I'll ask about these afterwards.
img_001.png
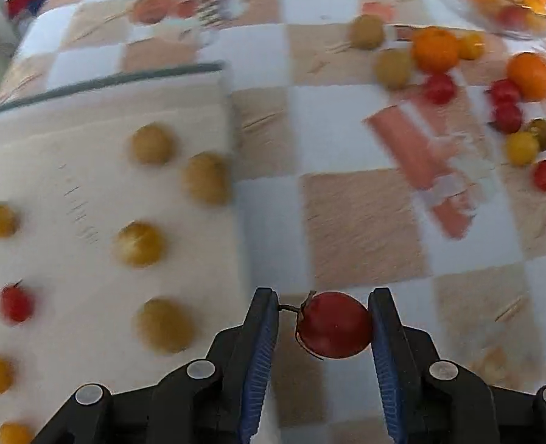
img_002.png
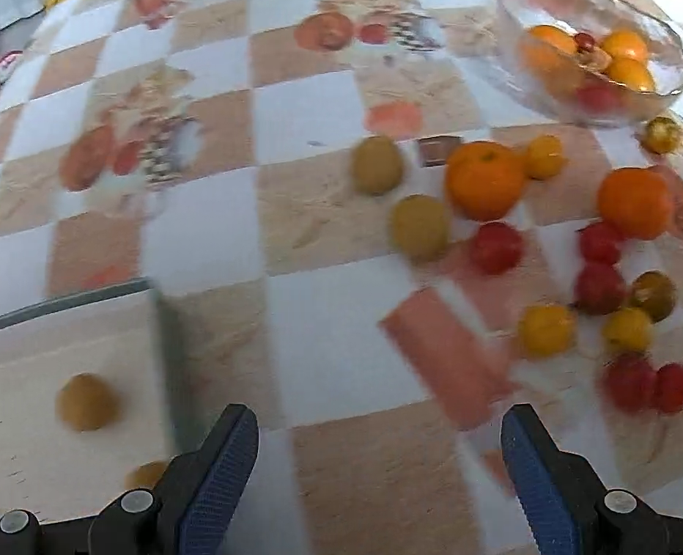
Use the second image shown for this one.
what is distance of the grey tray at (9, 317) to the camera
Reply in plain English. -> About 15.6cm from the camera.
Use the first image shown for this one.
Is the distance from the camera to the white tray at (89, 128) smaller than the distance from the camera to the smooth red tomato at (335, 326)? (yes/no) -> no
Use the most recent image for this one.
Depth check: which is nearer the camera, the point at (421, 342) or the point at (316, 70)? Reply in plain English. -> It looks like the point at (421, 342) is nearer.
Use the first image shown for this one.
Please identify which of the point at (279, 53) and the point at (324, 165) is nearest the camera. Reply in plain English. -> It's the point at (324, 165).
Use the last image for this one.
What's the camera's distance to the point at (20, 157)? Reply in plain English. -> Estimated at 25.0cm.
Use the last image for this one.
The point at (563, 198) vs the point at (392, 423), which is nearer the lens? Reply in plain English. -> The point at (392, 423) is nearer the lens.
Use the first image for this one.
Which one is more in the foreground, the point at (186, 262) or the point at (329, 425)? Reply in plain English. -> Looks like the point at (329, 425).
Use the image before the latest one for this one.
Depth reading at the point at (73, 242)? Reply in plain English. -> 19.0cm or so.
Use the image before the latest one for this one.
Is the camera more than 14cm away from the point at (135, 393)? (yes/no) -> no
